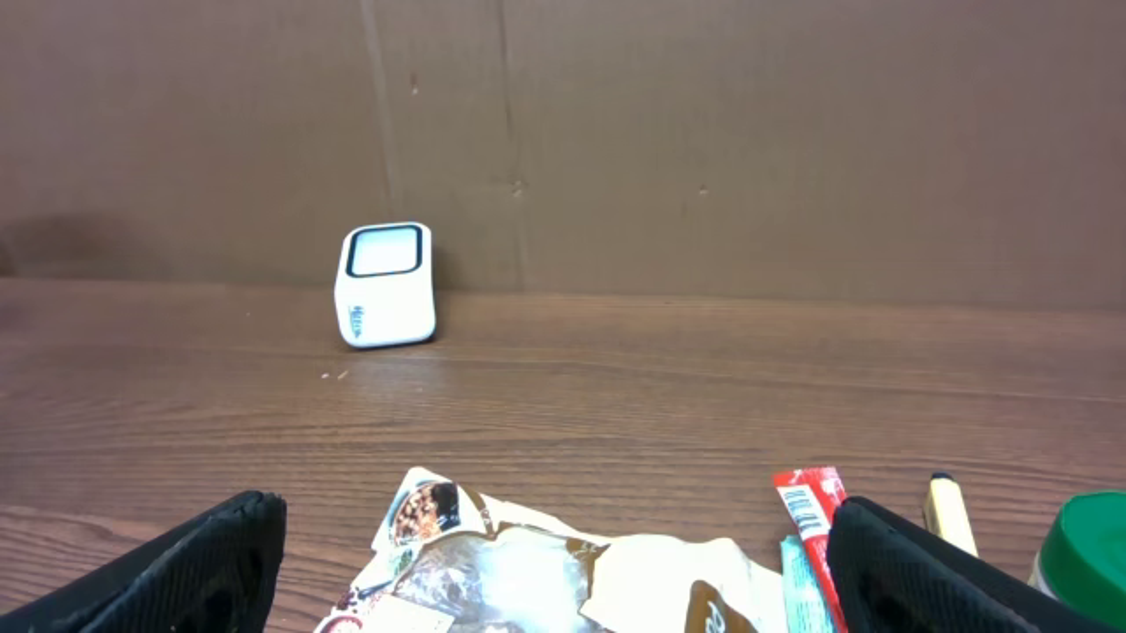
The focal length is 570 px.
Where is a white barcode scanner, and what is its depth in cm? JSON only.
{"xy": [386, 287], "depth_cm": 52.6}
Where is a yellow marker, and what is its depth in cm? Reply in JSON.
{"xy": [949, 510], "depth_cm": 29.3}
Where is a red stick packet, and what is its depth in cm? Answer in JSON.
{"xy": [810, 507], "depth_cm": 28.6}
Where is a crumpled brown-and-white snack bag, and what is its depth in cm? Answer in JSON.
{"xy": [581, 572], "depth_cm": 26.2}
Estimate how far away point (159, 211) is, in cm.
71.6
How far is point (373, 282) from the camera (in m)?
0.528
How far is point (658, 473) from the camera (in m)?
0.369
